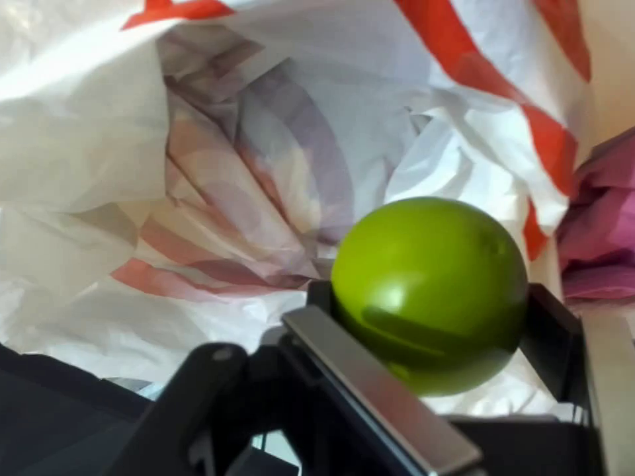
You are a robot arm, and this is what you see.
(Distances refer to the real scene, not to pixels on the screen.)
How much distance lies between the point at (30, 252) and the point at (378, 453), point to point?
Approx. 24.8 cm.
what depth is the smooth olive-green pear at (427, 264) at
Approx. 12.3 cm.
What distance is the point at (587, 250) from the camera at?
Approx. 28.7 cm.
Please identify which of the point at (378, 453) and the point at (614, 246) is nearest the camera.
The point at (378, 453).
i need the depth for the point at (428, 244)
Approx. 12.5 cm.
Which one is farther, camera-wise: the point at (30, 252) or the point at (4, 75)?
The point at (30, 252).
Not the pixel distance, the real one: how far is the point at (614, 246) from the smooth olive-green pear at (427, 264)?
Approx. 21.7 cm.
